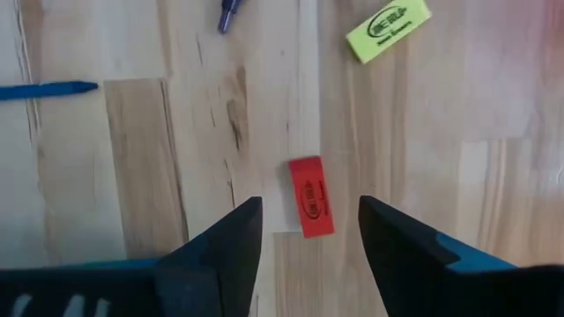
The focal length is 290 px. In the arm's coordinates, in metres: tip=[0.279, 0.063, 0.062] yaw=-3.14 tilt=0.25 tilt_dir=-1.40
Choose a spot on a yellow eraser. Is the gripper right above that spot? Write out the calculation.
Yellow eraser: at (404, 14)
Where the gripper would land: (309, 177)
Offset right in the image ≈ 0.052 m
Offset up in the image ≈ 0.096 m
Image right, in the arm's axes = (cos(yaw), sin(yaw)) = (cos(-3.14), sin(-3.14)) = (-1.000, -0.002)
Image up, in the arm's axes = (-sin(yaw), cos(yaw)) = (0.002, -1.000)
Move = offset right × image right + offset up × image up = 0.052 × (-1.000, -0.002) + 0.096 × (0.002, -1.000) = (-0.052, -0.096) m
Target = tip + move = (0.279, 0.063) + (-0.052, -0.096) = (0.227, -0.033) m
Distance to move = √((-0.052)² + (-0.096)²) = 0.109 m
Lined up (within 0.02 m)? 0.109 ≥ 0.02, so no
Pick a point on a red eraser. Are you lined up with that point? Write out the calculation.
Red eraser: at (306, 168)
Where the gripper would land: (309, 177)
Offset right in the image ≈ -0.002 m
Offset up in the image ≈ 0.005 m
Image right, in the arm's axes = (cos(yaw), sin(yaw)) = (cos(-3.14), sin(-3.14)) = (-1.000, -0.002)
Image up, in the arm's axes = (-sin(yaw), cos(yaw)) = (0.002, -1.000)
Move = offset right × image right + offset up × image up = -0.002 × (-1.000, -0.002) + 0.005 × (0.002, -1.000) = (0.002, -0.005) m
Target = tip + move = (0.279, 0.063) + (0.002, -0.005) = (0.281, 0.058) m
Distance to move = √(0.002² + (-0.005)²) = 0.005 m
Lined up (within 0.02 m)? 0.005 < 0.02, so yes
